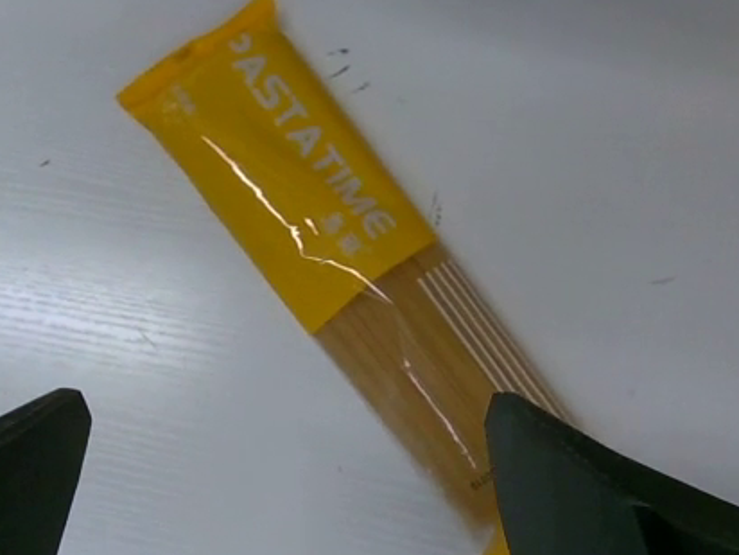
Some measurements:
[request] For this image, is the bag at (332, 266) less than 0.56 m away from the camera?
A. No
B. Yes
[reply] B. Yes
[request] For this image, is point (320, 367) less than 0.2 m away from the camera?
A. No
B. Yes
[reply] A. No
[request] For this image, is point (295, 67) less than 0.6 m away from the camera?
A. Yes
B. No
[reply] A. Yes
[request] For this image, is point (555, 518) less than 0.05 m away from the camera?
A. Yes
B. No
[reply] B. No
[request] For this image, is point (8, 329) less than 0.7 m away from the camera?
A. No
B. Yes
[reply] B. Yes
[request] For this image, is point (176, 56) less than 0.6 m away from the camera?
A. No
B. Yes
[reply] B. Yes
